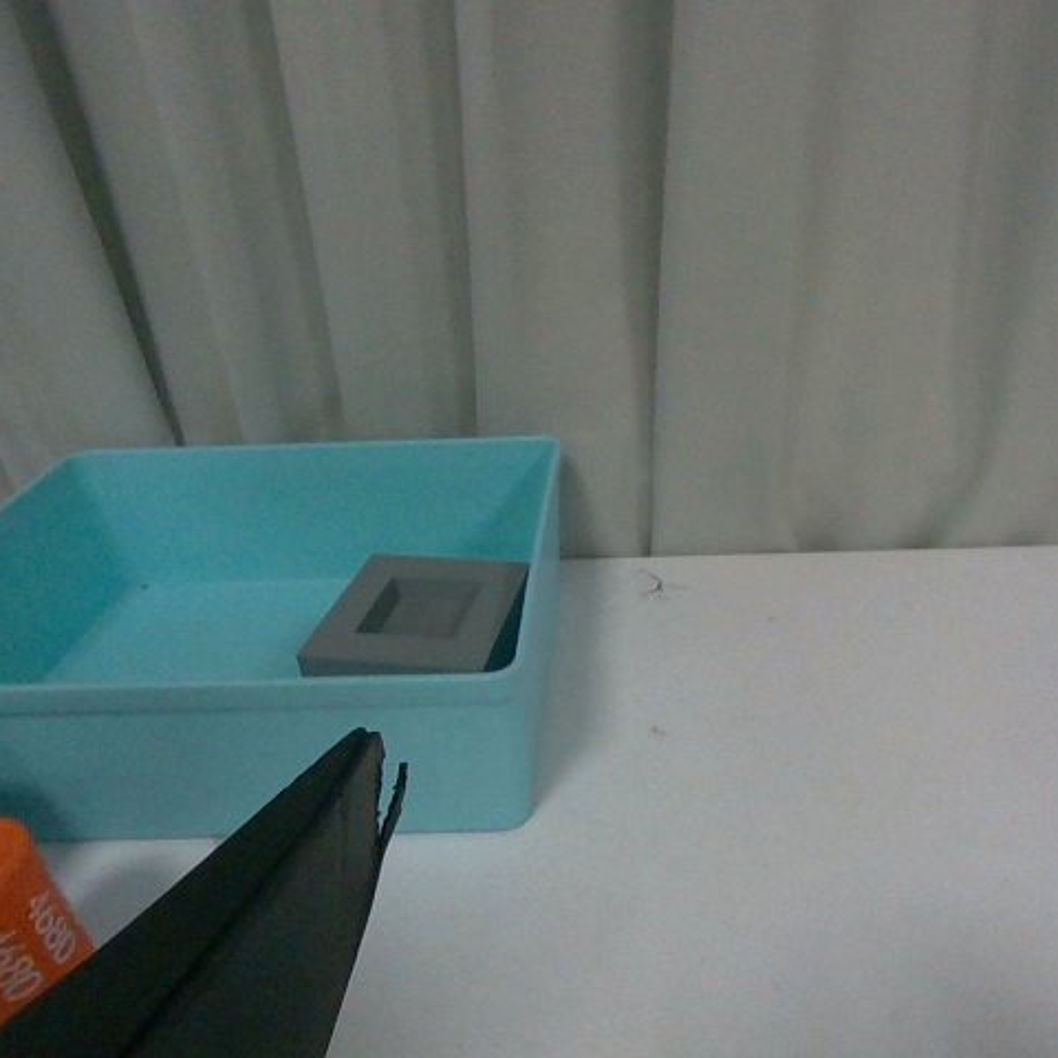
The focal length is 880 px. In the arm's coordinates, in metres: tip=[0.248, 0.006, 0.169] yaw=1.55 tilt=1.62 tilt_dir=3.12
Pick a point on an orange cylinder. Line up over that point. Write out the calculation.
Orange cylinder: at (5, 937)
Spot straight below the gripper: below the picture
Offset right in the picture: about -0.235 m
Offset up in the picture: about 0.126 m
Picture right, in the arm's axes = (cos(yaw), sin(yaw)) = (cos(1.55), sin(1.55)) = (0.021, 1.000)
Picture up, in the arm's axes = (-sin(yaw), cos(yaw)) = (-1.000, 0.021)
Move = offset right * picture right + offset up * picture up = -0.235 * (0.021, 1.000) + 0.126 * (-1.000, 0.021) = (-0.131, -0.232) m
Goal = tip + move = (0.248, 0.006) + (-0.131, -0.232) = (0.117, -0.226) m
Distance to move = sqrt((-0.131)^2 + (-0.232)^2) = 0.266 m
Lined up already (within 0.02 m)? 0.266 >= 0.02, so no
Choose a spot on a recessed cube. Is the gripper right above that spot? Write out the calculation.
Recessed cube: at (413, 616)
Spot straight below the gripper: below the picture
Offset right in the picture: about -0.127 m
Offset up in the picture: about 0.303 m
Picture right, in the arm's axes = (cos(yaw), sin(yaw)) = (cos(1.55), sin(1.55)) = (0.021, 1.000)
Picture up, in the arm's axes = (-sin(yaw), cos(yaw)) = (-1.000, 0.021)
Move = offset right * picture right + offset up * picture up = -0.127 * (0.021, 1.000) + 0.303 * (-1.000, 0.021) = (-0.306, -0.121) m
Goal = tip + move = (0.248, 0.006) + (-0.306, -0.121) = (-0.058, -0.115) m
Distance to move = sqrt((-0.306)^2 + (-0.121)^2) = 0.329 m
Lined up (within 0.02 m)? 0.329 >= 0.02, so no
